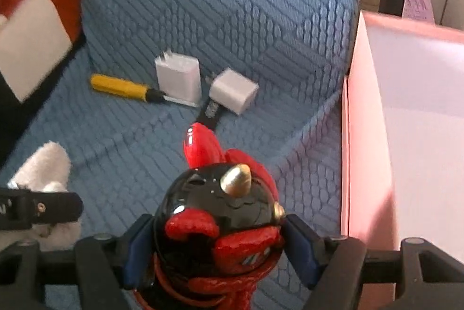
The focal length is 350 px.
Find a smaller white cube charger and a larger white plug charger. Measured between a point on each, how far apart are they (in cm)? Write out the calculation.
Smaller white cube charger: at (236, 91), depth ≈ 39.7 cm
Larger white plug charger: at (177, 78), depth ≈ 41.1 cm
Difference in the image plane ≈ 7.0 cm
Depth difference = 41.1 - 39.7 = 1.4 cm
Distance = sqrt(difference in the image plane^2 + depth difference^2) = sqrt(7.0^2 + 1.4^2) = 7.1 cm
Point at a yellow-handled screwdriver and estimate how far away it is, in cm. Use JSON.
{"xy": [120, 87], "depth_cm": 44.3}
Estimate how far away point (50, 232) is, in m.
0.197
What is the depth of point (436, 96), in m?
0.375
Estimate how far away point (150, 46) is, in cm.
44.4
